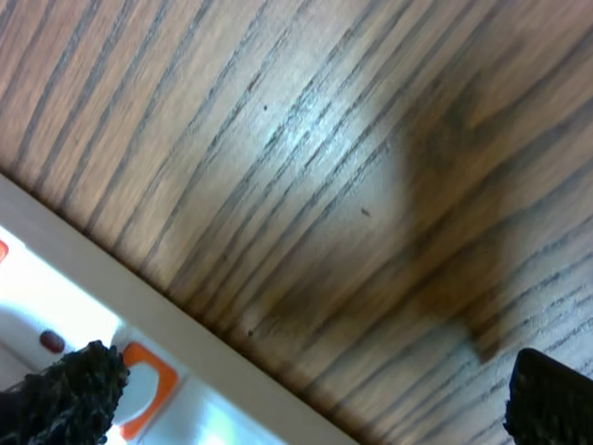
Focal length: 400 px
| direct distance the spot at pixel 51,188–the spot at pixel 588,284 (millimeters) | 149 |
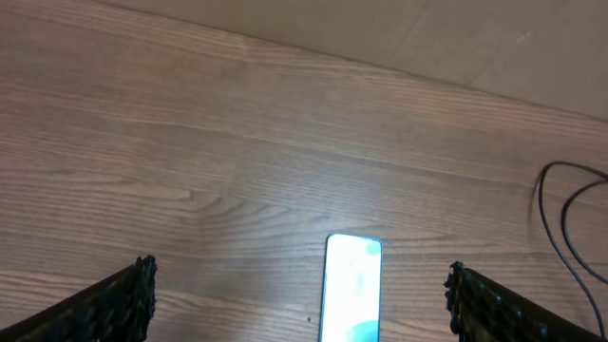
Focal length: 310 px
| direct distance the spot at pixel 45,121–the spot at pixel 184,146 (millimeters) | 177 |
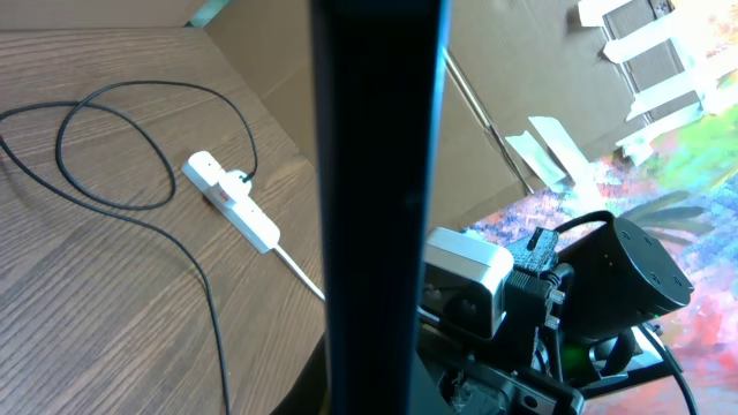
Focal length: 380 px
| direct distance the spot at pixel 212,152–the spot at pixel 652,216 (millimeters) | 1083 |
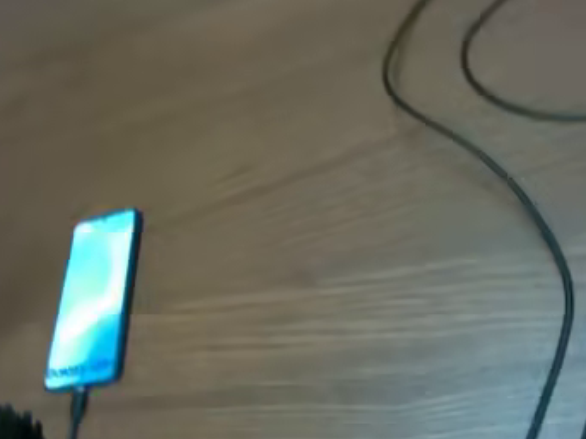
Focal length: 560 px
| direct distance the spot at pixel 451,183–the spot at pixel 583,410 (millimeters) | 171 |
